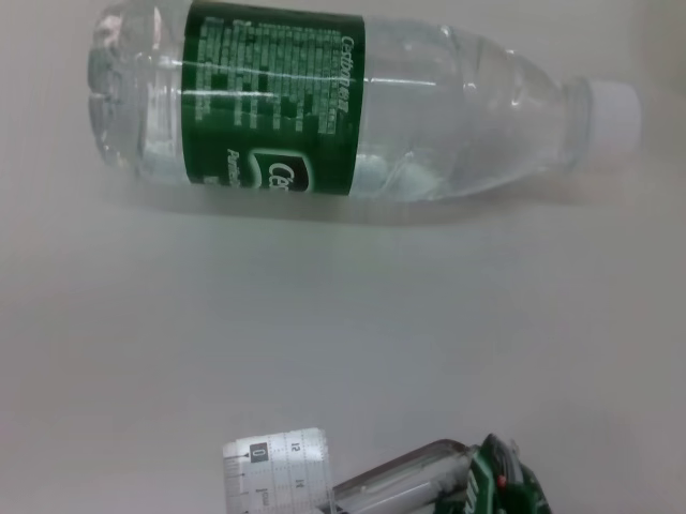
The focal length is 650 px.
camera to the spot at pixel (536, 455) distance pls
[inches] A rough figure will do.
The depth is 8 in.

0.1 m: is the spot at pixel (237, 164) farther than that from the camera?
Yes.

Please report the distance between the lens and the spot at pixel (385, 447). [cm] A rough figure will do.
About 20 cm.

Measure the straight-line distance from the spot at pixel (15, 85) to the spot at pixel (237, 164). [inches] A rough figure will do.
Approximately 4 in.

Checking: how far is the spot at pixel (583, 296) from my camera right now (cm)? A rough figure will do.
It's roughly 23 cm from the lens.

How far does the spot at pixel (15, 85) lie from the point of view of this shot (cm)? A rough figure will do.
25 cm from the camera.

